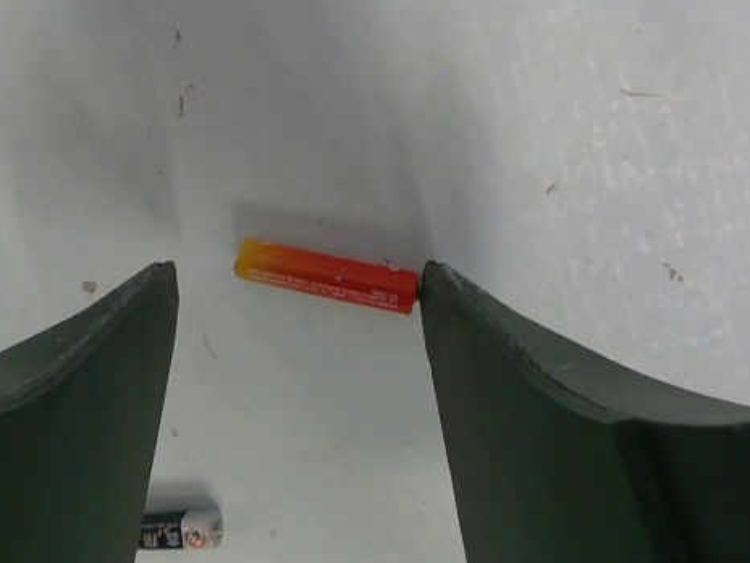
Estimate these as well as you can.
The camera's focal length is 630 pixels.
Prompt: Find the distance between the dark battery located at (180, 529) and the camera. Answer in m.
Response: 0.174 metres

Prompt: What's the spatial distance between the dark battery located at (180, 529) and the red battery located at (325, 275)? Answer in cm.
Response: 8.7 centimetres

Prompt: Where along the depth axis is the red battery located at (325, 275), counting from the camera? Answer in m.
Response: 0.150 metres

